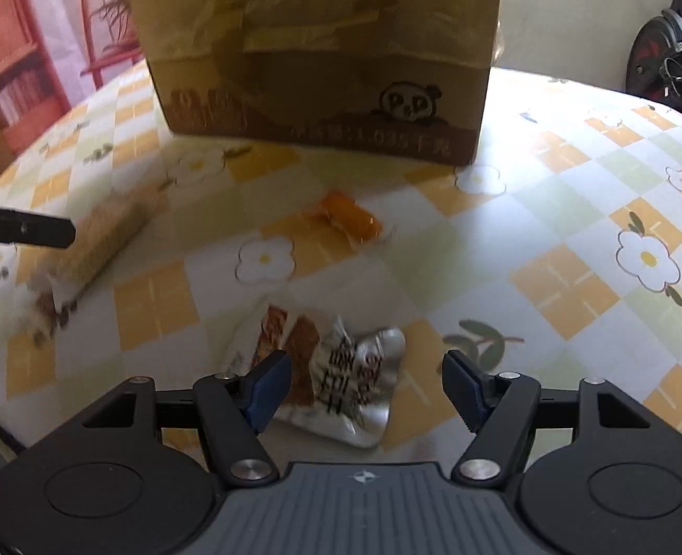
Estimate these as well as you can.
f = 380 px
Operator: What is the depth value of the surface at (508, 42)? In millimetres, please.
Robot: 1279 mm
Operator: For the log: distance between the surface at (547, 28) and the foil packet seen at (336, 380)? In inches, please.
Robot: 64.7 in
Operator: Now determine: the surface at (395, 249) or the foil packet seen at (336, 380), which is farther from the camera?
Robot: The surface at (395, 249)
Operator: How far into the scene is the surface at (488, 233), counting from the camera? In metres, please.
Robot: 0.237 m
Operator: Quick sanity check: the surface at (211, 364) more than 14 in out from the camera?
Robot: No
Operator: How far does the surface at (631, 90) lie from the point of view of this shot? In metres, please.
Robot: 1.012 m
